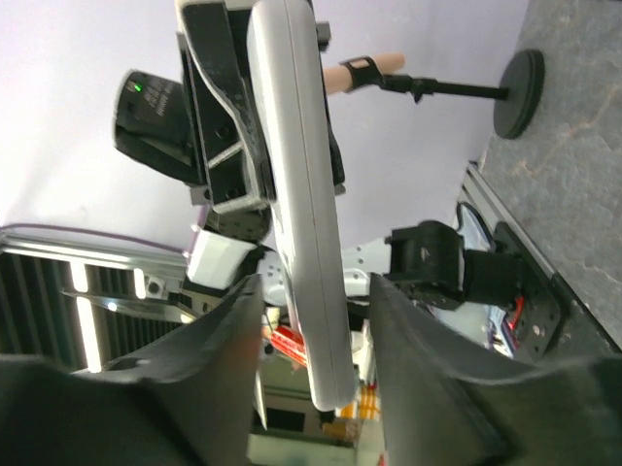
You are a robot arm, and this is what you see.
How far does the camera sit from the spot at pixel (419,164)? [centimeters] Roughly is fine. 74 centimeters
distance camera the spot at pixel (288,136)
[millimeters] 119 millimeters
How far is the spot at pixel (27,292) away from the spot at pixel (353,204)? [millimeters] 2578 millimeters
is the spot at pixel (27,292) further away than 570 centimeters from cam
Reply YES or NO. NO
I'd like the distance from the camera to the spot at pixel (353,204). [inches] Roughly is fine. 31 inches
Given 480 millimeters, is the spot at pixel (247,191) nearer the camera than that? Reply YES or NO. YES
